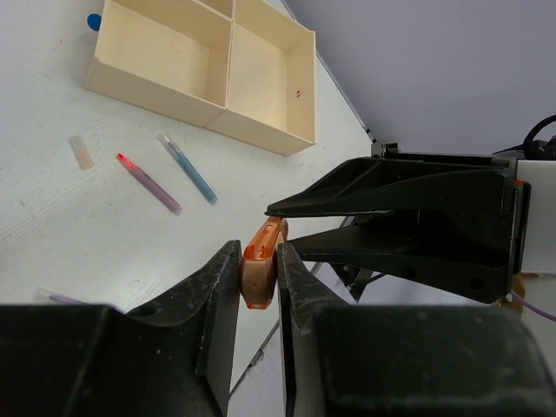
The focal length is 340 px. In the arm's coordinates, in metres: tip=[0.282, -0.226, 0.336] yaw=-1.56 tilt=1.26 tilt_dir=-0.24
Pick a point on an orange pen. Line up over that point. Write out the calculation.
Orange pen: pixel (259, 255)
Spot straight below the gripper: (259, 250)
Gap right in the image ≈ -0.008 m
Gap up in the image ≈ -0.005 m
Image right, in the arm's axes = (cos(yaw), sin(yaw)) = (cos(-1.56), sin(-1.56)) = (0.011, -1.000)
Image up, in the arm's axes = (-sin(yaw), cos(yaw)) = (1.000, 0.011)
Move = gap right · image right + gap up · image up = -0.008 · (0.011, -1.000) + (-0.005) · (1.000, 0.011) = (-0.005, 0.008) m
Target = tip + move = (0.282, -0.226) + (-0.005, 0.008) = (0.277, -0.218) m
Length of the move = √((-0.005)² + 0.008²) = 0.009 m
Already lined up (within 0.02 m)? 0.009 < 0.02, so yes
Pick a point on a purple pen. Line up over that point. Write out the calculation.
Purple pen: pixel (135, 171)
Spot straight below the gripper: (259, 250)
Gap right in the image ≈ 0.022 m (measured parallel to the ground, though from here the point appears left of the landing spot)
Gap up in the image ≈ 0.149 m
Image right, in the arm's axes = (cos(yaw), sin(yaw)) = (cos(-1.56), sin(-1.56)) = (0.011, -1.000)
Image up, in the arm's axes = (-sin(yaw), cos(yaw)) = (1.000, 0.011)
Move = gap right · image right + gap up · image up = 0.022 · (0.011, -1.000) + 0.149 · (1.000, 0.011) = (0.149, -0.020) m
Target = tip + move = (0.282, -0.226) + (0.149, -0.020) = (0.431, -0.246) m
Length of the move = √(0.149² + (-0.020)²) = 0.150 m
Already lined up (within 0.02 m)? 0.150 ≥ 0.02, so no
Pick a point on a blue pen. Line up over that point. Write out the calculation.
Blue pen: pixel (165, 138)
Spot straight below the gripper: (259, 250)
Gap right in the image ≈ 0.055 m (measured parallel to the ground, though from here the point appears left of the landing spot)
Gap up in the image ≈ 0.207 m
Image right, in the arm's axes = (cos(yaw), sin(yaw)) = (cos(-1.56), sin(-1.56)) = (0.011, -1.000)
Image up, in the arm's axes = (-sin(yaw), cos(yaw)) = (1.000, 0.011)
Move = gap right · image right + gap up · image up = 0.055 · (0.011, -1.000) + 0.207 · (1.000, 0.011) = (0.208, -0.053) m
Target = tip + move = (0.282, -0.226) + (0.208, -0.053) = (0.490, -0.279) m
Length of the move = √(0.208² + (-0.053)²) = 0.215 m
Already lined up (within 0.02 m)? 0.215 ≥ 0.02, so no
